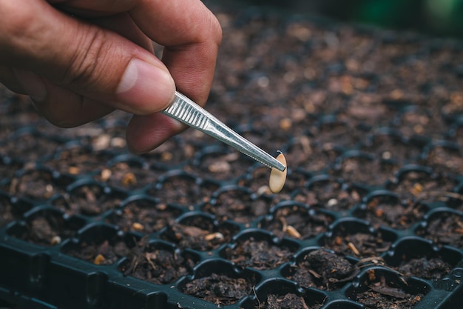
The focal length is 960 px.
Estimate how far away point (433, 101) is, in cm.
42.5
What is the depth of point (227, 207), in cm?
35.2
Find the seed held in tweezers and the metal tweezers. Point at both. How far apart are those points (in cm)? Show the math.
Seed held in tweezers: pixel (278, 175), depth ≈ 30.5 cm
Metal tweezers: pixel (217, 130), depth ≈ 28.1 cm
Gap across the image ≈ 2.4 cm
Depth gap = 30.5 − 28.1 = 2.4 cm
Distance = √(gap across the image² + depth gap²) = √(2.4² + 2.4²) = 3.4 cm
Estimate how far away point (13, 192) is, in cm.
36.6
